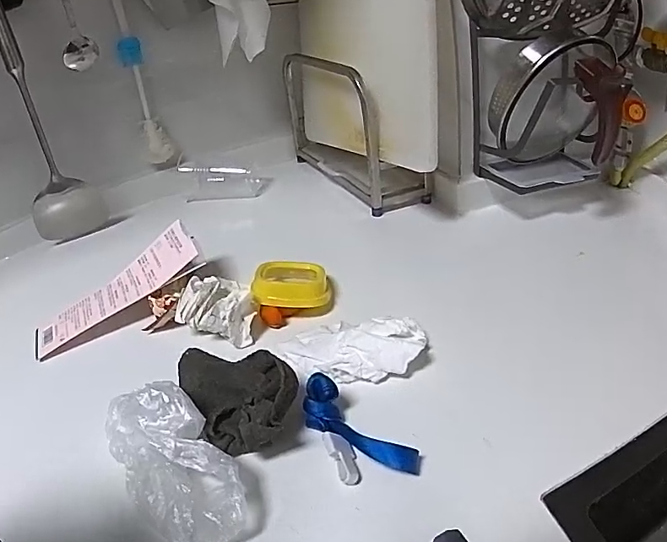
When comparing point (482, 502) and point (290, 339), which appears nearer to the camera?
point (482, 502)

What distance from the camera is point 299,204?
0.64 metres

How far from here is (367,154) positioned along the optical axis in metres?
0.56

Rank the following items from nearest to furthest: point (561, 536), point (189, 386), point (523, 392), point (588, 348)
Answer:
point (561, 536), point (189, 386), point (523, 392), point (588, 348)

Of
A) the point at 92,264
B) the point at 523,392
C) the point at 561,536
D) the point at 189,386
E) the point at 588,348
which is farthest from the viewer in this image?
the point at 92,264

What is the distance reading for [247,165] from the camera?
2.416 feet

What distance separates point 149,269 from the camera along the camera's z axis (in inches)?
18.19

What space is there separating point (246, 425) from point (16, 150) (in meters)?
0.52

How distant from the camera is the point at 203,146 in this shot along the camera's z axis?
2.304 feet

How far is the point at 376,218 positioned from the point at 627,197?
1.251ft

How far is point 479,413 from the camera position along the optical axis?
1.151 feet

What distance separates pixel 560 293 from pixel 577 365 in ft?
0.32

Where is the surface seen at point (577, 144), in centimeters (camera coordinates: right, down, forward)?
(31.6, -17.7, 60.5)

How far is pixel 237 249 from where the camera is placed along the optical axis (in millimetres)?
558

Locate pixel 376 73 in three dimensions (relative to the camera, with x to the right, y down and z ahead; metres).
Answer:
(0.052, -0.208, 0.515)

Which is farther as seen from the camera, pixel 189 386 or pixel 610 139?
pixel 610 139

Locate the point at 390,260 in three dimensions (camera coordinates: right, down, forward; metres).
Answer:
(0.057, -0.012, 0.519)

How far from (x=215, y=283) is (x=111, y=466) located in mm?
172

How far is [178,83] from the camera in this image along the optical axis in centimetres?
64.3

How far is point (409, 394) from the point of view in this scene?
36.8cm

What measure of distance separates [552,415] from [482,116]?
34.0 cm

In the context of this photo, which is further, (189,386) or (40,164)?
(40,164)

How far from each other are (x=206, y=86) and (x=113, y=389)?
44.7 cm
